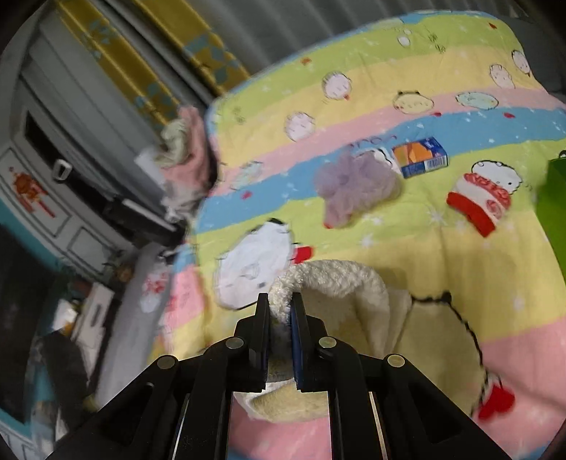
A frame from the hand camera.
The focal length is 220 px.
The striped cartoon sheet at (407, 247) further away than the cream fluffy towel at (338, 287)? Write 1 for yes and 0 for no. Answer: 1
Which has the larger depth value, the purple fuzzy cloth at (353, 185) or the point at (256, 105)? Answer: The point at (256, 105).
Which has the larger depth value, the point at (408, 346) or the point at (243, 348)? Answer: The point at (408, 346).
In terms of distance to the camera, which is greater: the point at (415, 388) or the point at (126, 267)? Answer: The point at (126, 267).
The point at (191, 364) is how far from the camera? Answer: ~6.5 centimeters.
Along the viewing direction, how far away is the point at (204, 122)? Answer: ~62.0 centimeters.
What is the true 3D distance from the purple fuzzy cloth at (353, 185) to the cream fluffy towel at (338, 287)? Answer: ~16.5 centimeters.
